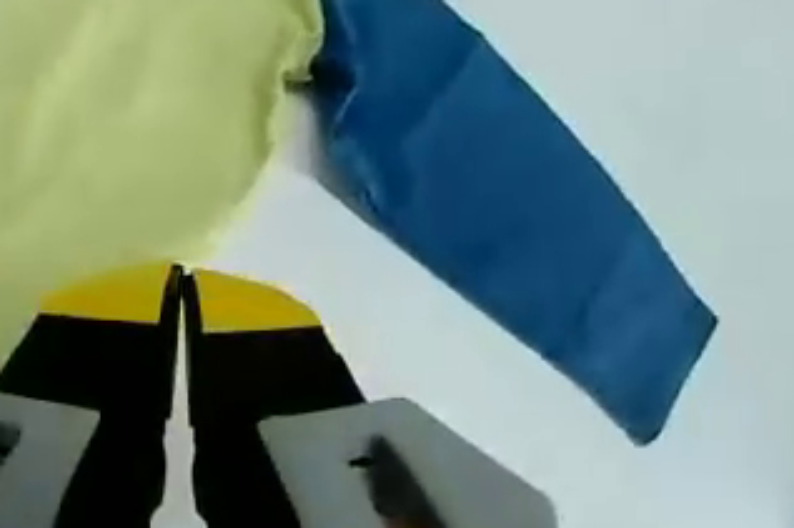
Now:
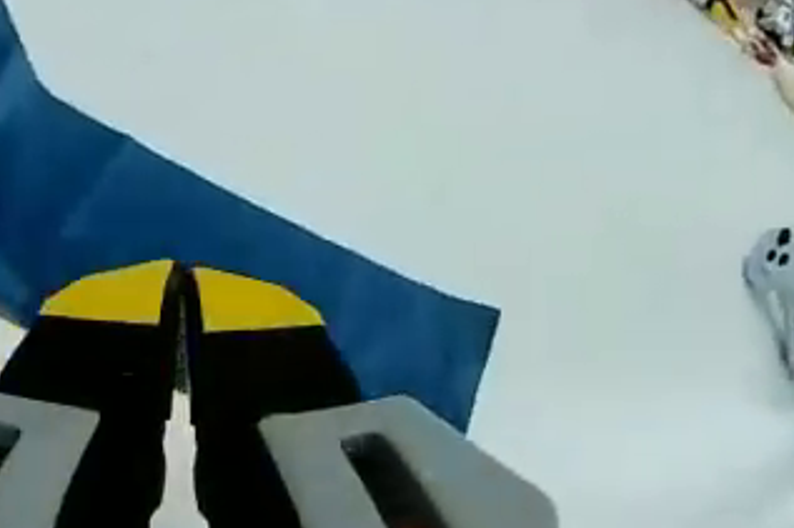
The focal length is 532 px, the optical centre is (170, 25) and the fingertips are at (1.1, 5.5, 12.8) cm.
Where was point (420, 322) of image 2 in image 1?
[667, 308]
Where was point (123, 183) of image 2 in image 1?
[470, 88]
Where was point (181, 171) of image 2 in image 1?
[518, 82]
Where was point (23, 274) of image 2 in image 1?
[378, 170]
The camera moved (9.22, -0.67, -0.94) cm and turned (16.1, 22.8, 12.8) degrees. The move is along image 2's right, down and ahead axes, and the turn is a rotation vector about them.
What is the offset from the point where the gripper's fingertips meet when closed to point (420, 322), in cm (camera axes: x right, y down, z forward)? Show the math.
In image 1: (667, 308)
Lens distortion: too large to triangulate
Depth ≈ 20.8 cm
Right of the camera ≈ 12.2 cm
Down from the camera ≈ 14.5 cm
Offset = (right, down, depth) − fingertips = (12.2, 14.5, 20.8) − (1.1, 5.5, 12.8) = (11.1, 9.0, 8.0) cm
Between the fingers? no
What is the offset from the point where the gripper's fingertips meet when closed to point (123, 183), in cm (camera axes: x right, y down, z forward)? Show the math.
In image 1: (470, 88)
Lens distortion: too large to triangulate
Depth ≈ 27.3 cm
Right of the camera ≈ -2.5 cm
Down from the camera ≈ 8.4 cm
Offset = (right, down, depth) − fingertips = (-2.5, 8.4, 27.3) − (1.1, 5.5, 12.8) = (-3.6, 2.9, 14.5) cm
Between the fingers? no
